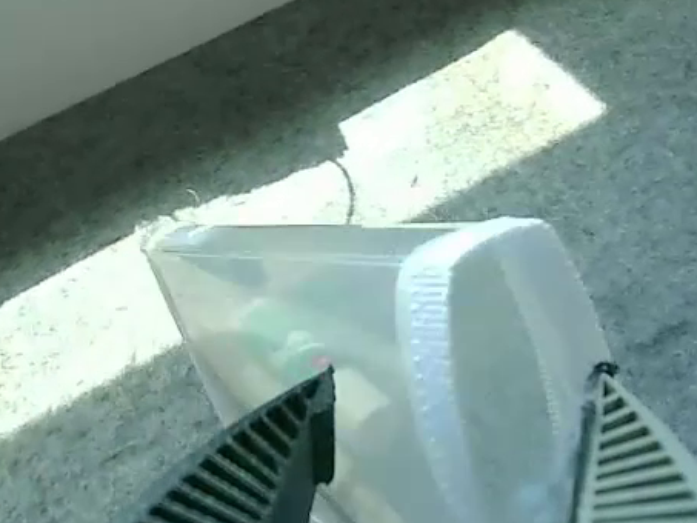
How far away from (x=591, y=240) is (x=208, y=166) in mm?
226

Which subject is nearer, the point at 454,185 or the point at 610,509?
the point at 610,509

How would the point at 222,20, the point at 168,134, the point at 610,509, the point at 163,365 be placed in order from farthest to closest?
1. the point at 222,20
2. the point at 168,134
3. the point at 163,365
4. the point at 610,509

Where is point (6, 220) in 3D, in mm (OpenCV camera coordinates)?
(-202, -24, 419)

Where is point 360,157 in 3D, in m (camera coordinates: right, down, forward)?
(0.007, -0.062, 0.415)

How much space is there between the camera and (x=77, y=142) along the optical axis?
0.446m

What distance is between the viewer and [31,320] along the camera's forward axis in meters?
0.381

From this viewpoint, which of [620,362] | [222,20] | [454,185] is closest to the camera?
[620,362]

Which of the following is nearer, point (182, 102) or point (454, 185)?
point (454, 185)

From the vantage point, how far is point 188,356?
14.18 inches

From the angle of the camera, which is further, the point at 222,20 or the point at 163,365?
the point at 222,20

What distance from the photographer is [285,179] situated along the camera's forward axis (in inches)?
16.26

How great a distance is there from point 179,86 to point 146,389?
0.210 meters

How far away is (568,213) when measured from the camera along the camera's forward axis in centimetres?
38.0

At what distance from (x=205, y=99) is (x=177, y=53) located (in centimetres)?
5.0

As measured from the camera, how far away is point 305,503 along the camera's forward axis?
11.0 cm

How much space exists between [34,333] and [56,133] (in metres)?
0.143

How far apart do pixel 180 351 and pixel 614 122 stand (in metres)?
0.279

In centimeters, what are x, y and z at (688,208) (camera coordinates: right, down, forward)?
(18.3, -2.9, 37.3)

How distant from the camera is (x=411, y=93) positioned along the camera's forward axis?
0.438 meters

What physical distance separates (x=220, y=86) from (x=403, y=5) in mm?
137

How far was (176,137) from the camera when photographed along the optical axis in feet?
1.441

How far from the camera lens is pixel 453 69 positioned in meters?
0.444
